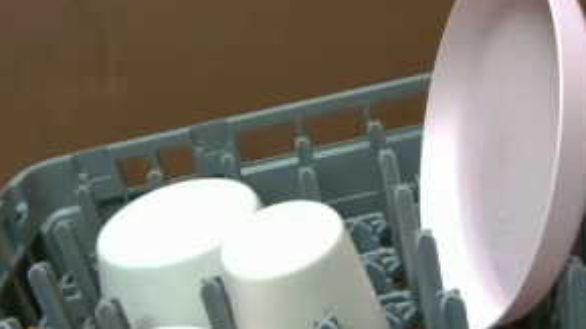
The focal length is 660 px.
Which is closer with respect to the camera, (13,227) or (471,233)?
(471,233)

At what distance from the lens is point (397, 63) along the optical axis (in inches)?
23.28

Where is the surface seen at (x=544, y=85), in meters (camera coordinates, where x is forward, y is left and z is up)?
(0.306, -0.119, 0.037)

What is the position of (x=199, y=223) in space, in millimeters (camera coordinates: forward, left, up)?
(371, 52, -33)

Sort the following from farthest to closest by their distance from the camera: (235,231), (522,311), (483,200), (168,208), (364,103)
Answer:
(364,103), (168,208), (483,200), (235,231), (522,311)

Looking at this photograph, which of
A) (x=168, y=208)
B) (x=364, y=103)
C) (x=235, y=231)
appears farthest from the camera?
(x=364, y=103)

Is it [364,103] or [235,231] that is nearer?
[235,231]

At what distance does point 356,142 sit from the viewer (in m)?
0.51

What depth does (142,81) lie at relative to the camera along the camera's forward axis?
59.2 centimetres

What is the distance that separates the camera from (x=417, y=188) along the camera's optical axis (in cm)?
50.3

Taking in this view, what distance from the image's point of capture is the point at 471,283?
1.112 feet

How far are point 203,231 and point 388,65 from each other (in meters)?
0.30

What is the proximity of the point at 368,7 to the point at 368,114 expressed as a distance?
123 mm

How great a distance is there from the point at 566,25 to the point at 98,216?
13.36 inches

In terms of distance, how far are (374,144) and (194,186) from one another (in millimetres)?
137

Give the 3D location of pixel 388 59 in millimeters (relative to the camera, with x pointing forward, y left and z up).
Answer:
(590, -87, 94)

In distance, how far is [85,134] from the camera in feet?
2.00

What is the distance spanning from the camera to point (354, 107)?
49.7 centimetres

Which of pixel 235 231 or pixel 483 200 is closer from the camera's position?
pixel 235 231

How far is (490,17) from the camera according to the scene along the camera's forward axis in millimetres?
350

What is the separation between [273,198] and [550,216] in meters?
0.30

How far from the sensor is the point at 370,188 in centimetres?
51.4

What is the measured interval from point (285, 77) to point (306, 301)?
13.87 inches
